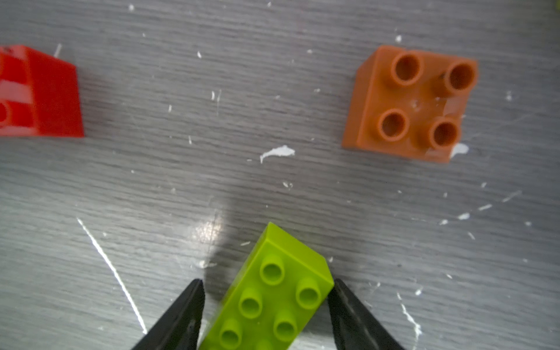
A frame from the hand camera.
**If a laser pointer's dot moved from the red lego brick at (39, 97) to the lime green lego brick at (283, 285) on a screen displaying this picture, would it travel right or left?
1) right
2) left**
1)

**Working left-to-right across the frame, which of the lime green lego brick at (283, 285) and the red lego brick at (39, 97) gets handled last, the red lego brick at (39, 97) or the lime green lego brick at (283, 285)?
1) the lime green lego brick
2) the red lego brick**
1)

